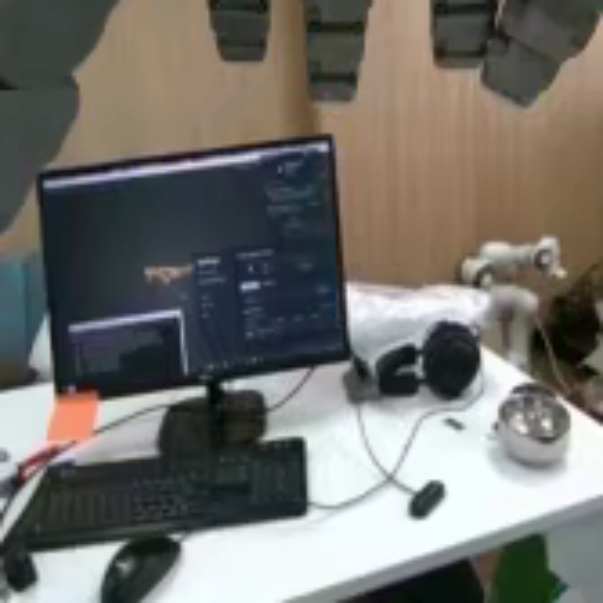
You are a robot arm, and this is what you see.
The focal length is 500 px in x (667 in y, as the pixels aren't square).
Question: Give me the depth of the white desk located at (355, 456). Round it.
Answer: 84 centimeters.

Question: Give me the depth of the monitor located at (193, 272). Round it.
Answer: 91 centimeters.

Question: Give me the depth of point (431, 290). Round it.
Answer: 115 centimeters.

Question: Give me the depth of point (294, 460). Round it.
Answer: 82 centimeters.

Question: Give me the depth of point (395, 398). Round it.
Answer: 99 centimeters.

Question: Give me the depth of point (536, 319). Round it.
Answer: 279 centimeters.

